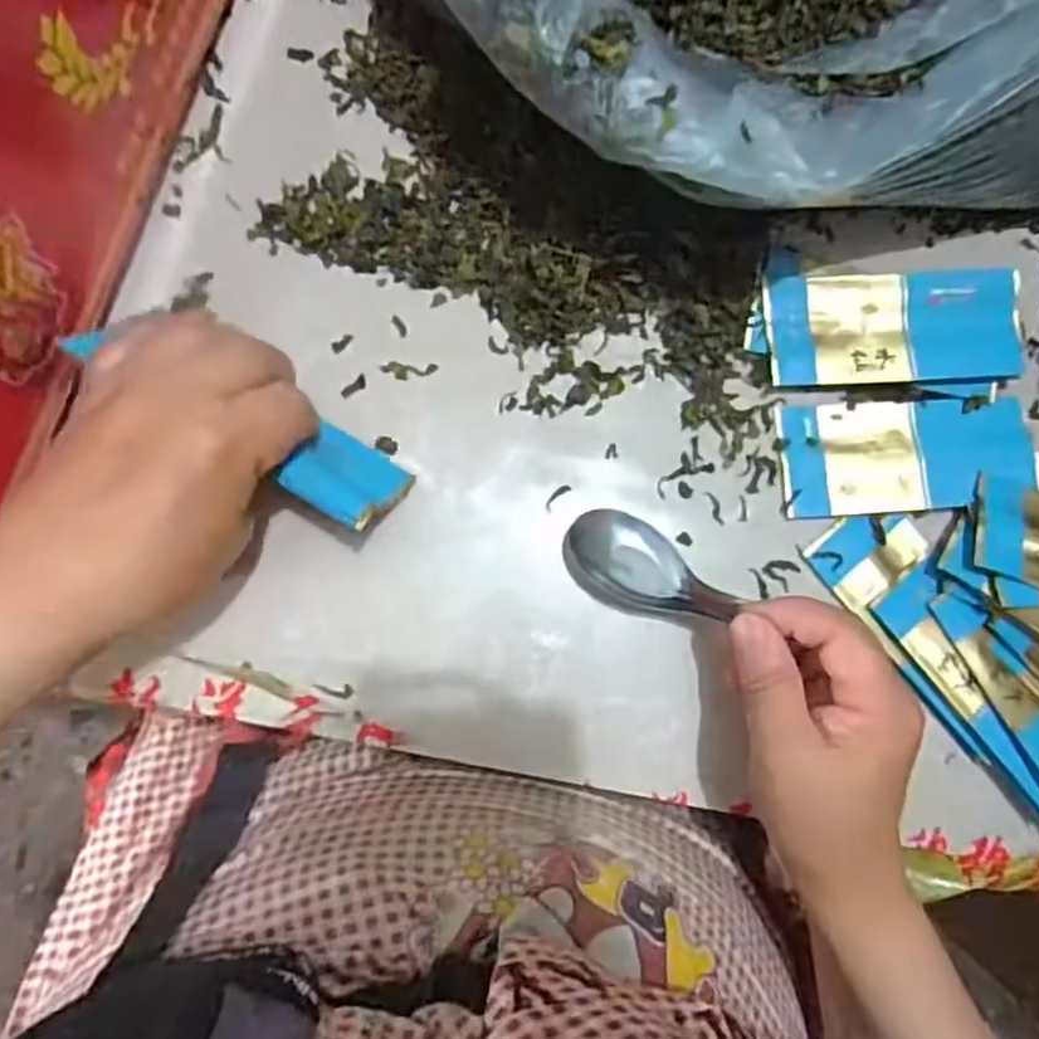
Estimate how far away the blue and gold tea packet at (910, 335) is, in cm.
39.4
